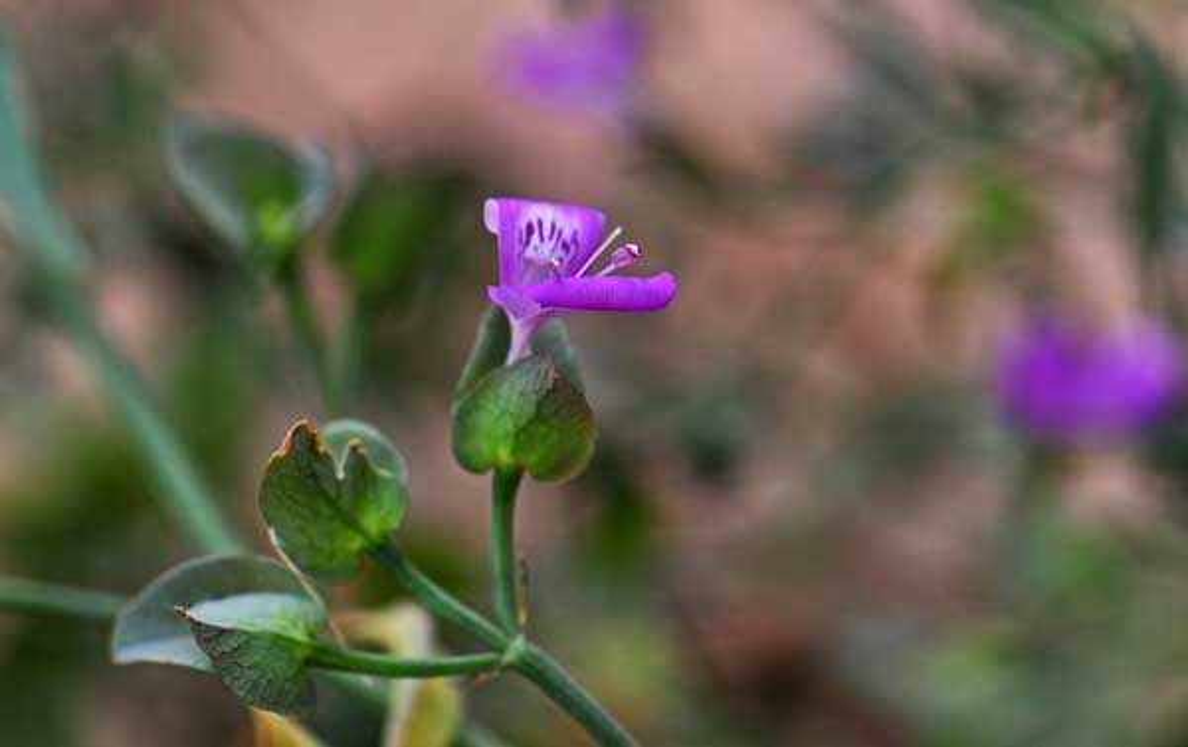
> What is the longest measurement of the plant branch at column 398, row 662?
1.2 cm
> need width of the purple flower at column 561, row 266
1.3 cm
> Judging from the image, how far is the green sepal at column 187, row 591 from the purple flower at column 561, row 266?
3.5 cm
